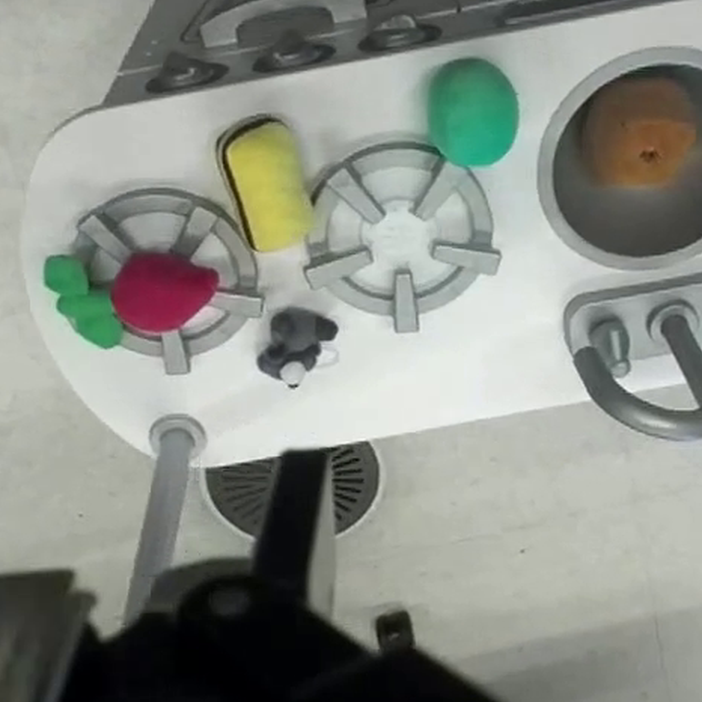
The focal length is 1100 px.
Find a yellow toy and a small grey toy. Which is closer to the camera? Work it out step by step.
Yellow toy: at (268, 187), depth ≈ 71.3 cm
Small grey toy: at (294, 345), depth ≈ 81.9 cm
Compare the depths: 71.3 < 81.9
Closer to the camera: yellow toy
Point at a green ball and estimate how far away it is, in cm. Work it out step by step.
Pixel: (473, 110)
Endpoints: (473, 57), (473, 167)
Size in the image = 167 - 57 = 110 px
True size ≈ 7.0 cm
Depth = focal length * true size / size in the image = 1100 * 7.0 / 110 = 70.0 cm
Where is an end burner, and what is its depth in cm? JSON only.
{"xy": [195, 231], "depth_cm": 77.4}
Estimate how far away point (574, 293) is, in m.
0.838
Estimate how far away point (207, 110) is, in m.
0.733
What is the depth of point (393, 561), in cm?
170.4
